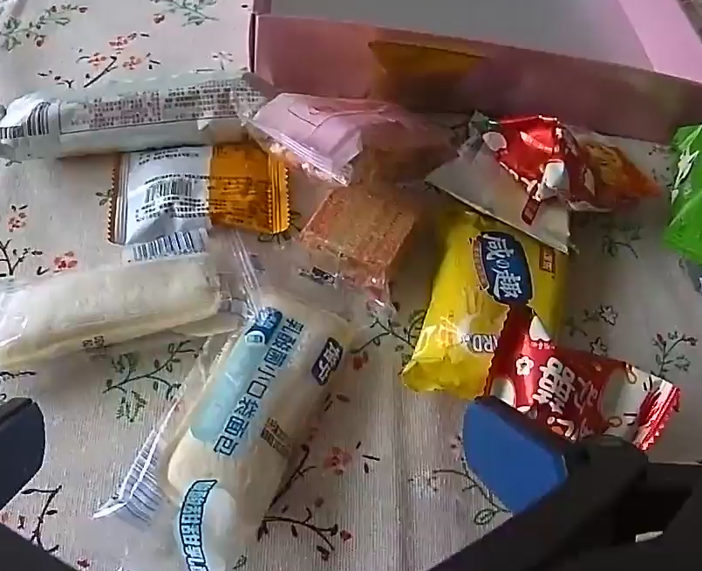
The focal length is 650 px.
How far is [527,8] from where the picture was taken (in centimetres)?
37.0

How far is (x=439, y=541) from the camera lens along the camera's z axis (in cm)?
20.4

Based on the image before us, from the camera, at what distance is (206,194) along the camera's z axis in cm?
24.8

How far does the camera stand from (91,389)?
21.4 cm

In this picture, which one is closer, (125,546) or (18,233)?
(125,546)

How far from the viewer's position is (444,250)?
25.0cm

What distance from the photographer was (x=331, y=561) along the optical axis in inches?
7.72

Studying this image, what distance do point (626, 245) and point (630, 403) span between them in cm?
10.3

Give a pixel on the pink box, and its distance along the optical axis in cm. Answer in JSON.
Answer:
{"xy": [648, 16], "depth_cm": 36.3}

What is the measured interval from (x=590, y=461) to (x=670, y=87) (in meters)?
0.264

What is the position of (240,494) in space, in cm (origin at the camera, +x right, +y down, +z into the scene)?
(-3.2, 6.3, 18.5)

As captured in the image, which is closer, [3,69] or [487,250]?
[487,250]

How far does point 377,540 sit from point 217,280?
0.104 m

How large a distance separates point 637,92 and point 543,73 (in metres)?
0.053

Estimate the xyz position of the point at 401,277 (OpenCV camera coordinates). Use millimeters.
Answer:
(20, -3, 251)

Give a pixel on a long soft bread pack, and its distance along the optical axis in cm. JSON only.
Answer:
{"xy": [255, 418], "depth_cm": 19.8}

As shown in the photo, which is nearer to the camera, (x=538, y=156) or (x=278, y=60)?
(x=538, y=156)

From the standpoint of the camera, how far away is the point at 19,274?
23.4cm

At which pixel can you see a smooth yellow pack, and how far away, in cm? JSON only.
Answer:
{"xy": [490, 305], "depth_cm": 23.1}

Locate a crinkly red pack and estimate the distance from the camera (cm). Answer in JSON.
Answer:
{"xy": [582, 379], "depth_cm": 19.5}

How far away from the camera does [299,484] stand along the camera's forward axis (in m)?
0.208
